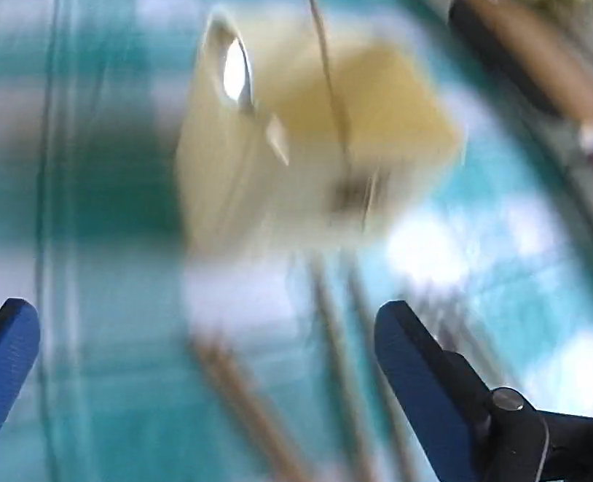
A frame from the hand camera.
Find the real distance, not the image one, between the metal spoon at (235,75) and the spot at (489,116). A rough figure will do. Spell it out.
eighteen inches

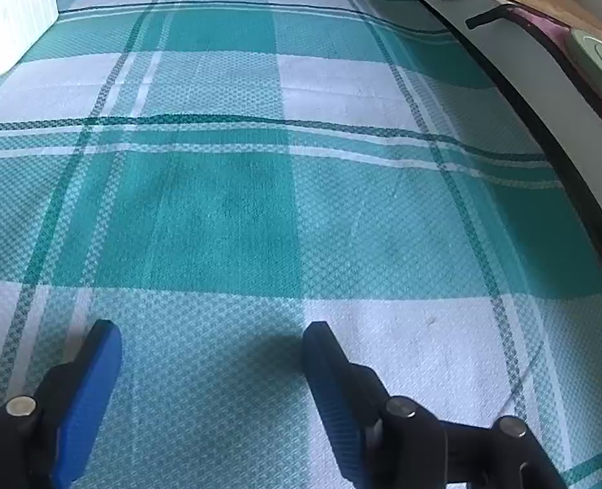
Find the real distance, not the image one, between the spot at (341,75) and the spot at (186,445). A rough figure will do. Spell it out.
nine inches

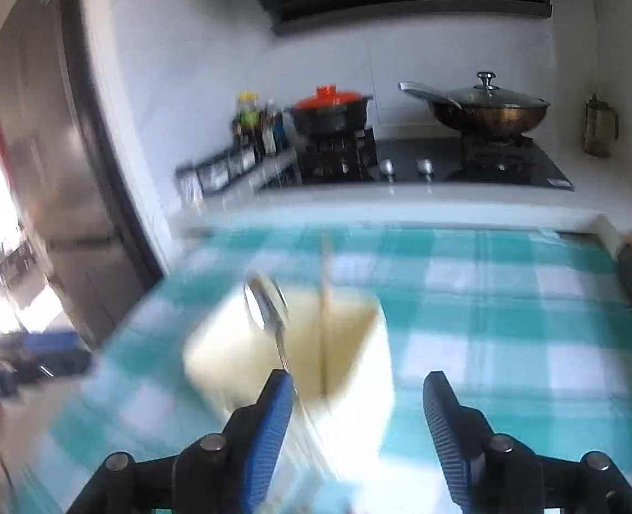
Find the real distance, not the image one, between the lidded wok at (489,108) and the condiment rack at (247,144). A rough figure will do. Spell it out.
twenty-nine inches

